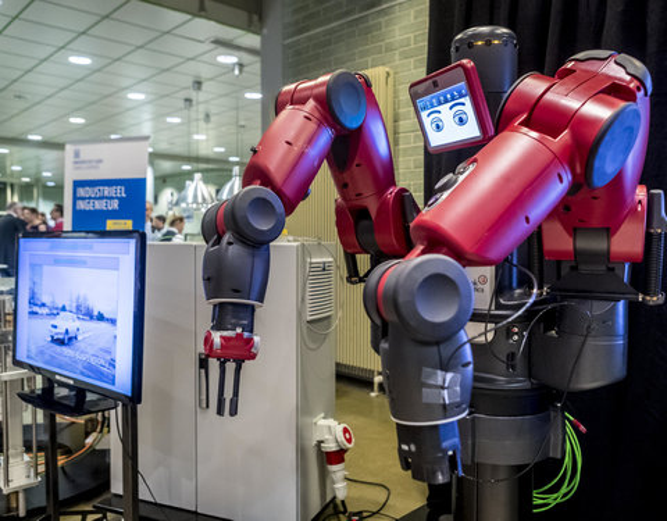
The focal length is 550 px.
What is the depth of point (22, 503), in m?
2.246
